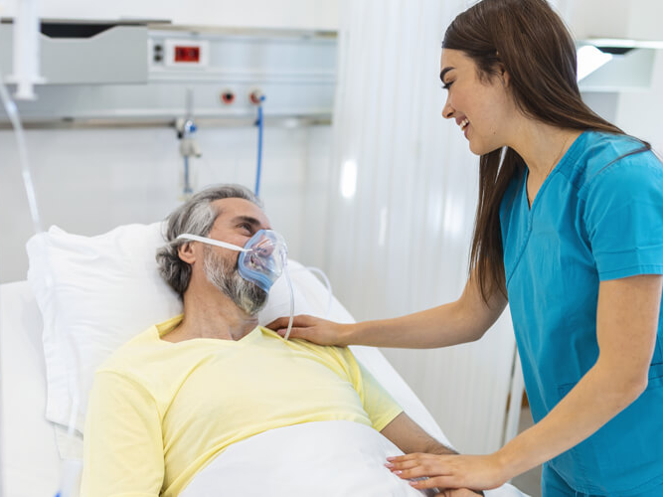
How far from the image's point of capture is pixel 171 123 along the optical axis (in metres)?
2.52

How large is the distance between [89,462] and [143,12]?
1.58 meters

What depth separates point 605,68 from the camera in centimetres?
256

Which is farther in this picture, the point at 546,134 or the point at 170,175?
the point at 170,175

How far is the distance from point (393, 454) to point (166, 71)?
152 centimetres

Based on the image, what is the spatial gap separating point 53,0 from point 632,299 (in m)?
1.88

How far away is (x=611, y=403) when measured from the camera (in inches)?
42.7

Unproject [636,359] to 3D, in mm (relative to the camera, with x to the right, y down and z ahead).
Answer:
(401, 146, 1063)

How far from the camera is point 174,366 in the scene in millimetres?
1461

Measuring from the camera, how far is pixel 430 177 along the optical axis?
2.23 meters

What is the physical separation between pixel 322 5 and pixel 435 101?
2.38 feet

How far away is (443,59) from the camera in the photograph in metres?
1.23

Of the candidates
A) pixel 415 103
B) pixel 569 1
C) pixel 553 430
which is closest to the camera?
pixel 553 430

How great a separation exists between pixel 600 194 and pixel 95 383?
2.90 feet

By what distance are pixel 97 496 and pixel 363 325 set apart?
1.99 feet

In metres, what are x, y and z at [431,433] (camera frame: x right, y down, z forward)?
(0.21, 0.39, 1.69)

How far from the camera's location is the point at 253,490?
1.25m

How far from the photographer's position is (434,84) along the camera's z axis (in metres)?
2.19

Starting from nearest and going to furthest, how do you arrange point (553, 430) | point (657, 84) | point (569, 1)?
point (553, 430)
point (569, 1)
point (657, 84)

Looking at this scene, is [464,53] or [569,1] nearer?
[464,53]

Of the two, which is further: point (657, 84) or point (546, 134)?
point (657, 84)

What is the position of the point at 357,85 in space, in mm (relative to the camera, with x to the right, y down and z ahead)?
(80, -502, 2491)

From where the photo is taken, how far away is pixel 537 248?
1238 millimetres
